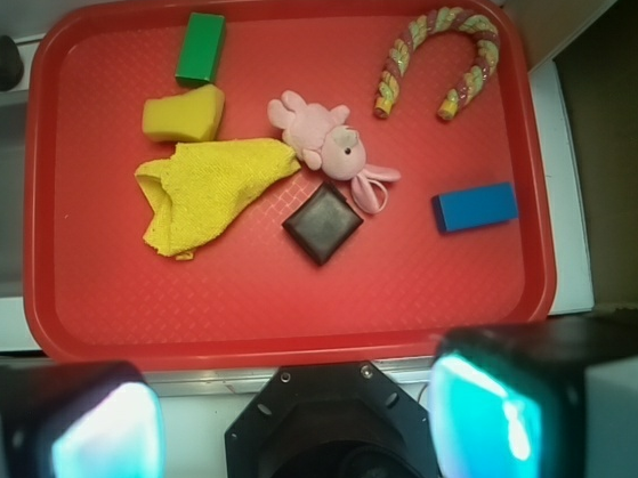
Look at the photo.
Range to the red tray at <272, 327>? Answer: About 27.7 cm.
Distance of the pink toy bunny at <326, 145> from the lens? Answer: Roughly 26.4 cm from the viewpoint.
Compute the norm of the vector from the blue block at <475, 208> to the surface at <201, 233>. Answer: My estimate is 20.5 cm.
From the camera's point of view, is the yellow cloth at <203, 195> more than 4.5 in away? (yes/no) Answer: yes
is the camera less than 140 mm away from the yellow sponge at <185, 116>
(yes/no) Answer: no
